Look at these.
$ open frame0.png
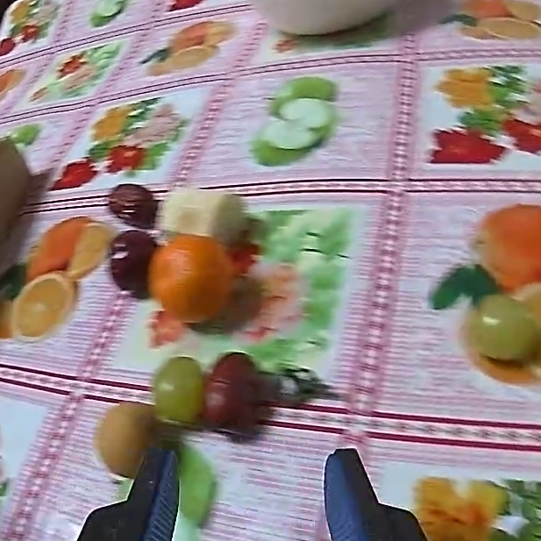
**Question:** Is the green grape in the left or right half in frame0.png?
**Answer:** left

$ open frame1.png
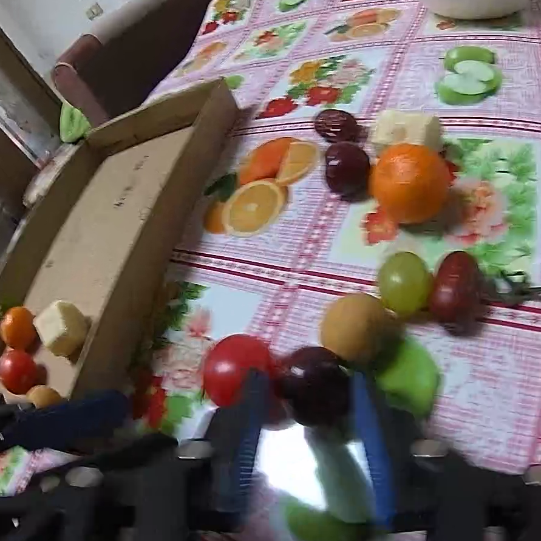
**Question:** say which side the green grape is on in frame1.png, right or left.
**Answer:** right

